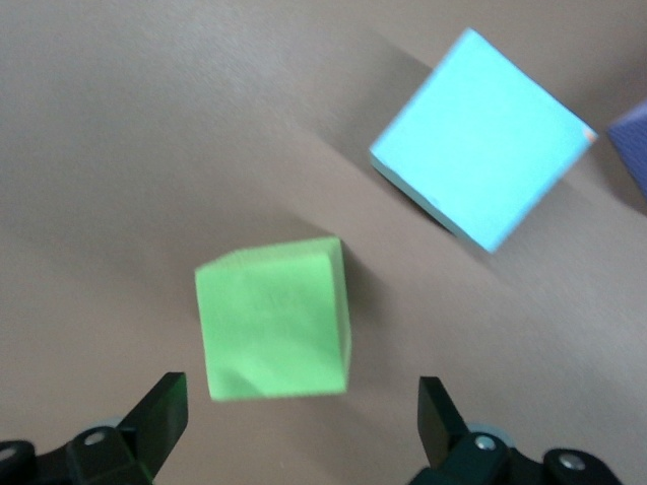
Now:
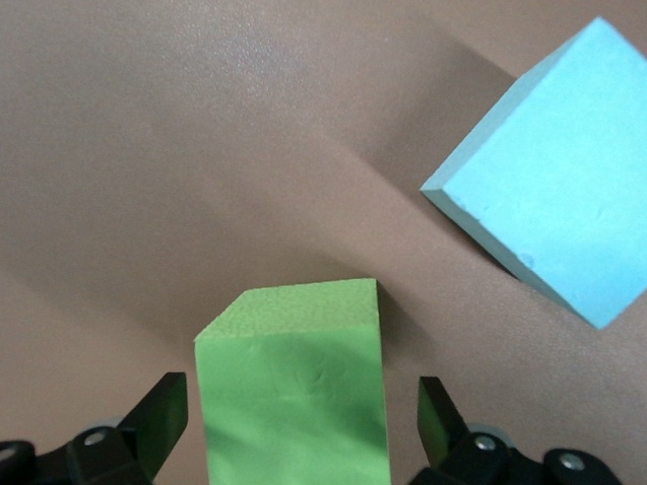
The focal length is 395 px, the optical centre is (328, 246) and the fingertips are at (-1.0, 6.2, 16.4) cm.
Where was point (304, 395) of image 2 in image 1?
[277, 310]
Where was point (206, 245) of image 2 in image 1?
[204, 216]
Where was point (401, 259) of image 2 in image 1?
[361, 222]
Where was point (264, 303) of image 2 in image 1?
[250, 254]
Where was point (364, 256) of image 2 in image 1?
[331, 220]
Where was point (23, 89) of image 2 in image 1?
[56, 95]
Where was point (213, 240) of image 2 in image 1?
[209, 212]
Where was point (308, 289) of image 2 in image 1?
[284, 245]
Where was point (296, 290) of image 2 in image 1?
[275, 246]
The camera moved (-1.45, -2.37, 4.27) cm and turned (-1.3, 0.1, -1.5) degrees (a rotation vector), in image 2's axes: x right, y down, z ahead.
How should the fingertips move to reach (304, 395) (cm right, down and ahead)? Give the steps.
Same point in image 1: (277, 310)
Lens distortion: small
Corrected for the turn = (277, 310) rotated by (1.3, -0.1, 1.5) degrees = (275, 299)
Parallax in y = 299 − 395 = -96 px
Pixels from centre = 299 − 246 = 53 px
Depth = (focal length × move down − pixels from centre × move ahead) / parallax = (395 × (-2.37) − 53 × 4.27) / (-96) = (-936.15 − 226.31) / (-96) = -1162.46 / (-96) = 12.1 cm
Right of the camera = (x − centre x) × depth / focal length = (304 − 328) × 12.1 / 395 = -0.7 cm
Down from the camera = (y − centre y) × depth / focal length = (395 − 246) × 12.1 / 395 = 4.6 cm
Offset = (right, down, depth) − fingertips = (-0.7, 4.6, 12.1) − (-1.0, 6.2, 16.4) = (0.3, -1.6, -4.3) cm
Would the fingertips close on that exact spot? no
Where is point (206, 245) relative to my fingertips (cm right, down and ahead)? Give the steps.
Same point in image 1: (204, 216)
Lens distortion: small
Corrected for the turn = (204, 216) rotated by (1.3, -0.1, 1.5) degrees = (204, 204)
Parallax in y = 204 − 245 = -41 px
Pixels from centre = 204 − 246 = -42 px
Depth = (focal length × move down − pixels from centre × move ahead) / parallax = (395 × (-2.37) − (-42) × 4.27) / (-41) = (-936.15 − (-179.34)) / (-41) = -756.81 / (-41) = 18.5 cm
Right of the camera = (x − centre x) × depth / focal length = (206 − 328) × 18.5 / 395 = -5.7 cm
Down from the camera = (y − centre y) × depth / focal length = (245 − 246) × 18.5 / 395 = 0.0 cm
Offset = (right, down, depth) − fingertips = (-5.7, 0.0, 18.5) − (-1.0, 6.2, 16.4) = (-4.7, -6.2, 2.1) cm
Would the fingertips close on that exact spot? no
